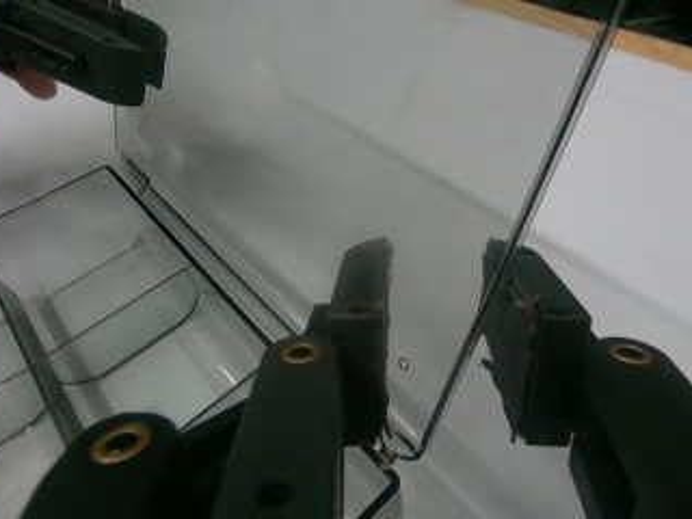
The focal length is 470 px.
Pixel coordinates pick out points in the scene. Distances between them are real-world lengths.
The distance from the spot at pixel [671, 167] to the spot at pixel [649, 184] is 20 mm.
The spot at pixel [65, 148] has a depth from the camera of 313 mm.
Of the spot at pixel [628, 273] and the spot at pixel [552, 206], the camera is farther from the spot at pixel [552, 206].
From the viewpoint of this photo, the spot at pixel [174, 299] is 212 mm away.
For the spot at pixel [649, 184] versus the spot at pixel [690, 360], closer to the camera is the spot at pixel [690, 360].
The camera depth at the spot at pixel [671, 167] is 227 mm.
